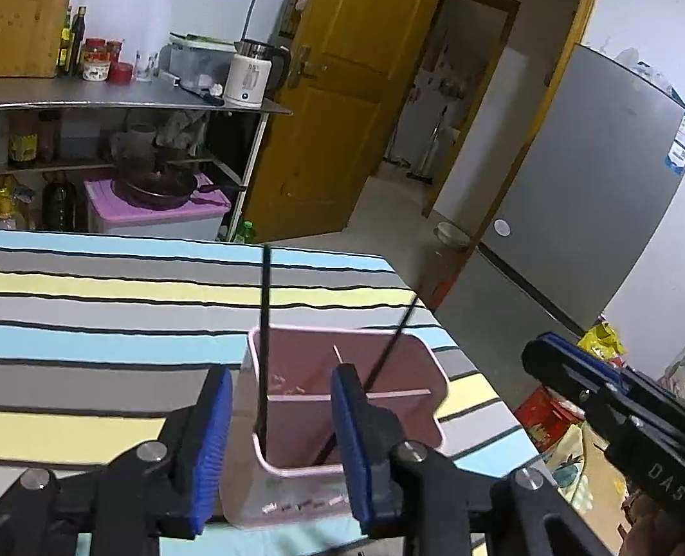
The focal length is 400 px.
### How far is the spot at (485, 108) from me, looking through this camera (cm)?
273.5

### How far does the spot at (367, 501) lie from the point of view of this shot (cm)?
6.8

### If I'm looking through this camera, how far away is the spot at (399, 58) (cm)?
178.0

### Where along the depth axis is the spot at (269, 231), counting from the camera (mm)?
1928

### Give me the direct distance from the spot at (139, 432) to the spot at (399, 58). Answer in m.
1.999

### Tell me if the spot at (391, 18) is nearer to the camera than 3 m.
Yep

